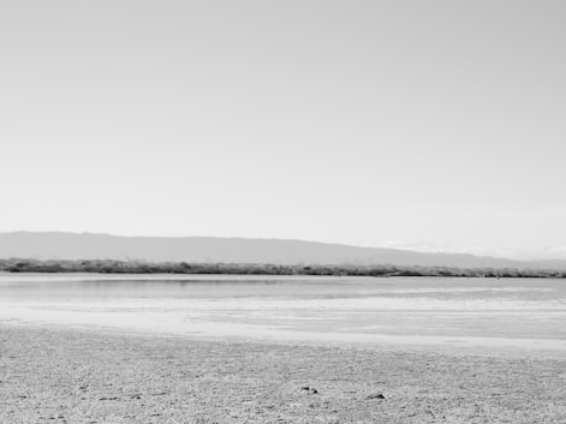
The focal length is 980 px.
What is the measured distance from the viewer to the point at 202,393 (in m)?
10.9

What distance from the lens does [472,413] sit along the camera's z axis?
31.5 feet

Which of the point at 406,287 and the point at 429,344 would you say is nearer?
the point at 429,344

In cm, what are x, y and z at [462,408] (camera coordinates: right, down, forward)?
(183, 202, 988)

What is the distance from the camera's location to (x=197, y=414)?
9539 mm

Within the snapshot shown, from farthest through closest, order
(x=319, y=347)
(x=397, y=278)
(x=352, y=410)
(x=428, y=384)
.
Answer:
(x=397, y=278) > (x=319, y=347) > (x=428, y=384) > (x=352, y=410)

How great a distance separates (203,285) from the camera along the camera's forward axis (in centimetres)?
4917

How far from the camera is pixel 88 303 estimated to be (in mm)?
30367

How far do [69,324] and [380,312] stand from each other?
903cm

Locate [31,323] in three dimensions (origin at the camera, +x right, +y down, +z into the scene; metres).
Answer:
(-5.49, 2.46, 21.55)

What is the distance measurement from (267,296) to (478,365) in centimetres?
2438

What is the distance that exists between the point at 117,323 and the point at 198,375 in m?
9.78

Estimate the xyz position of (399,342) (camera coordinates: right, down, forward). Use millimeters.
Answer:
(2117, 2382, 17659)

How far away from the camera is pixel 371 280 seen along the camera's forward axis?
215 ft

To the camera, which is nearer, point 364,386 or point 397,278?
point 364,386

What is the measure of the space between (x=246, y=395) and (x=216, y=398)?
35 cm

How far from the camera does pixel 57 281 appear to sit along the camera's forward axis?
51749 mm

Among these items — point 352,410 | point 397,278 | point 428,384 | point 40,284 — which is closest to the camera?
point 352,410

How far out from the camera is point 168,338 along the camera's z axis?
704 inches

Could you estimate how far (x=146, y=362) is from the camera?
45.0ft

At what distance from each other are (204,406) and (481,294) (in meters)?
31.9

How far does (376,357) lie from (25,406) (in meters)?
5.98

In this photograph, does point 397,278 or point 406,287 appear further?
point 397,278
